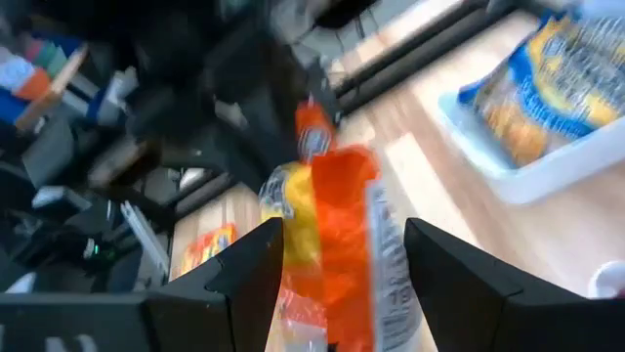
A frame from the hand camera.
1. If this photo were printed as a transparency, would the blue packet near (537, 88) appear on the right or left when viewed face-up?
right
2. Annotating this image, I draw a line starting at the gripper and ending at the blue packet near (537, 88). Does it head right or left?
right
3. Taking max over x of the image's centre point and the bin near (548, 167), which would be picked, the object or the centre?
the object
